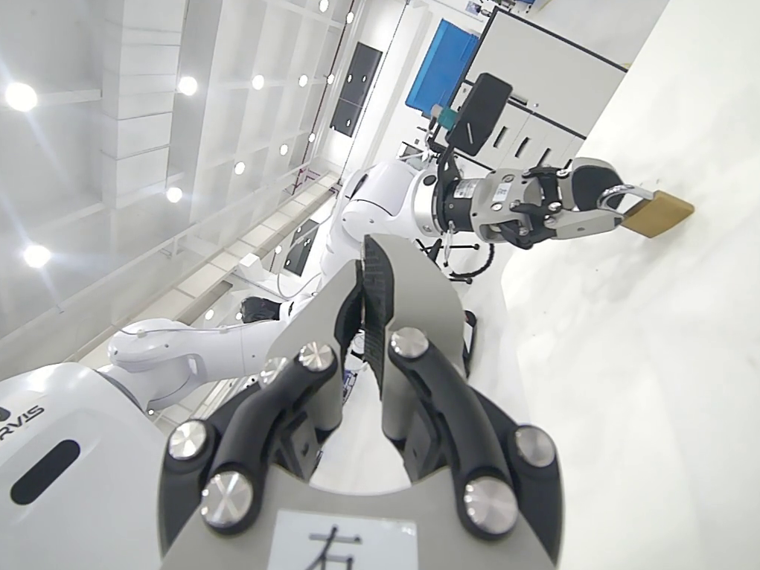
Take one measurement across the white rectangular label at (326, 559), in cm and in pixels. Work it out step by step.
Real size ≈ 2.2 cm
Opposite edges: (270, 554), (418, 568)
Size in pixels = √((418 − 270)² + (568 − 554)²) = 149 px
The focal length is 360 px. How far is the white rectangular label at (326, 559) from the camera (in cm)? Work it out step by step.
Depth = focal length × real size ÷ size in pixels = 360 × 2.2 ÷ 149 = 5.3 cm
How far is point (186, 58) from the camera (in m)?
3.832
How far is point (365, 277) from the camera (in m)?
0.117
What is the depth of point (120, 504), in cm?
33.3
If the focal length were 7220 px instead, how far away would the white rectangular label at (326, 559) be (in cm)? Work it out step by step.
Depth = focal length × real size ÷ size in pixels = 7220 × 2.2 ÷ 149 = 106.6 cm
